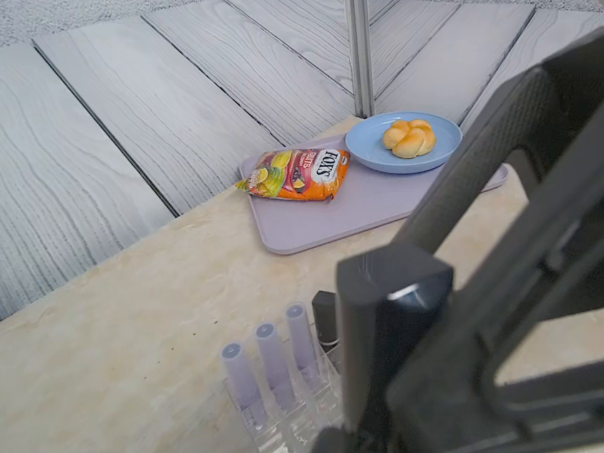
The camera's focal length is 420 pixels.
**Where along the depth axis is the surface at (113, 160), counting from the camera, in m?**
Its depth is about 0.587 m.

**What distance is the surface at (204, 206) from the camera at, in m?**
0.634 m, roughly.

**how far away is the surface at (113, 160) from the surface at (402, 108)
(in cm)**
roughly 51.9 cm

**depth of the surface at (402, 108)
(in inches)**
The surface at (402, 108) sits about 32.4 in away.

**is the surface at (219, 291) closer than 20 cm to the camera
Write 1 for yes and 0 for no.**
0

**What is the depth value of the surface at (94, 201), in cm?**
It's about 58.1 cm away.

